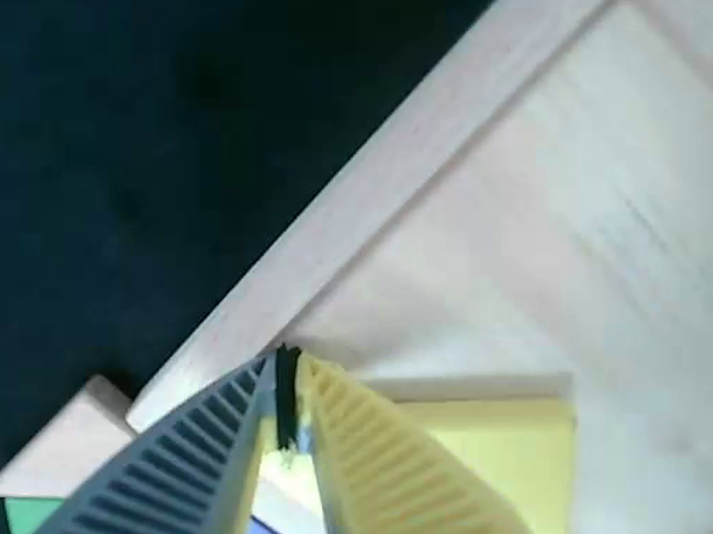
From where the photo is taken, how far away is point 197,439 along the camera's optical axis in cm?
9.9

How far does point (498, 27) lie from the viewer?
0.10 metres

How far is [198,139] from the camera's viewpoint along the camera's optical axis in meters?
0.10

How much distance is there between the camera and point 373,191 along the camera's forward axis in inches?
4.19

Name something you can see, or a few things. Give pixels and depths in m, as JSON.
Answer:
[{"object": "yellow triangle", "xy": [516, 448], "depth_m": 0.123}]

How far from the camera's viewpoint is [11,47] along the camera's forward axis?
98 mm

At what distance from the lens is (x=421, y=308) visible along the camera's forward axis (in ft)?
0.38

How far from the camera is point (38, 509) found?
129 mm

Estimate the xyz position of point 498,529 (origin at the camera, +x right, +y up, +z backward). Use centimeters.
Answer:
(1.8, -3.3, -8.2)

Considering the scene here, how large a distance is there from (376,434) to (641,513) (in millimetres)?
71

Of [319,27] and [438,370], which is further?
[438,370]

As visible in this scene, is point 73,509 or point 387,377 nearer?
point 73,509

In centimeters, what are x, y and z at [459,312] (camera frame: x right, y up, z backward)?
(1.8, -0.8, -11.7)

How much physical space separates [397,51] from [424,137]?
1.4 centimetres

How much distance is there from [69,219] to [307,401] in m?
0.05

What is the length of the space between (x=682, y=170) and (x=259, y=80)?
0.229 ft

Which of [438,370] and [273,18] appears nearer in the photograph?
[273,18]

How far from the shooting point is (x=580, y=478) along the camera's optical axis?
13.2 cm
